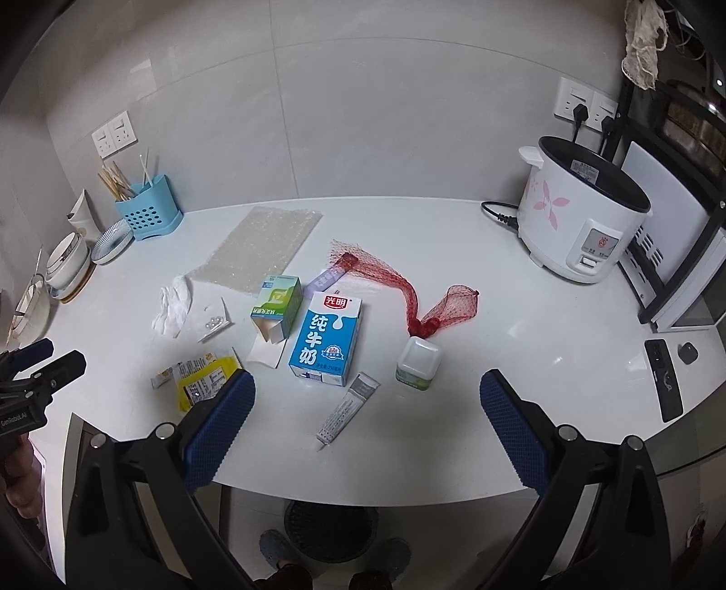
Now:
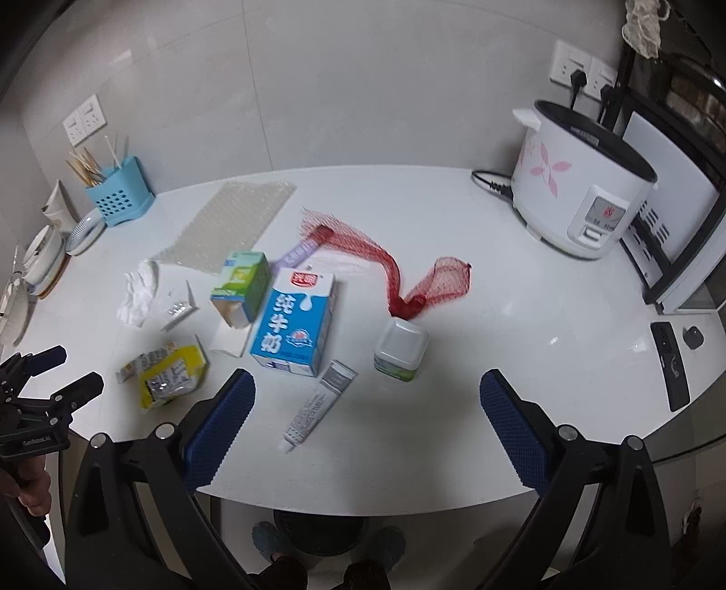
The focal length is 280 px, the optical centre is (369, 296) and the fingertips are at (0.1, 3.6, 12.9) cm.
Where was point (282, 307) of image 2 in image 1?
[316, 326]
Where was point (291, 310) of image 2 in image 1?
[325, 328]
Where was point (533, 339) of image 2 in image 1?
[536, 359]
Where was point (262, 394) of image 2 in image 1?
[297, 399]
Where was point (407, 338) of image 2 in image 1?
[425, 353]
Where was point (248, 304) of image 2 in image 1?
[285, 322]
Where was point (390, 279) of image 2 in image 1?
[409, 303]
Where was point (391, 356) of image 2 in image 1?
[411, 367]
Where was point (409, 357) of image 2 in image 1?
[426, 369]
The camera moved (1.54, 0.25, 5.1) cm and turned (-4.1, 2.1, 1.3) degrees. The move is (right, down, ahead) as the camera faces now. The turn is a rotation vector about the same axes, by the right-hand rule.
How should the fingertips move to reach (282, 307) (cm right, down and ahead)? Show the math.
In image 1: (316, 326)
Lens distortion: too large to triangulate
Estimated depth ≈ 27.9 cm
Right of the camera ≈ -9.1 cm
Down from the camera ≈ 1.2 cm
Offset = (right, down, depth) - fingertips = (-9.1, 1.2, 27.9) - (0.1, 3.6, 12.9) = (-9.2, -2.4, 15.0) cm
Would closing now pinch that exact spot? no
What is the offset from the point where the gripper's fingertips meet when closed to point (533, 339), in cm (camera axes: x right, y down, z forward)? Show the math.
In image 1: (536, 359)
Lens distortion: too large to triangulate
Estimated depth ≈ 29.9 cm
Right of the camera ≈ 20.1 cm
Down from the camera ≈ 5.4 cm
Offset = (right, down, depth) - fingertips = (20.1, 5.4, 29.9) - (0.1, 3.6, 12.9) = (20.0, 1.8, 17.0) cm
Would closing now pinch that exact spot? no
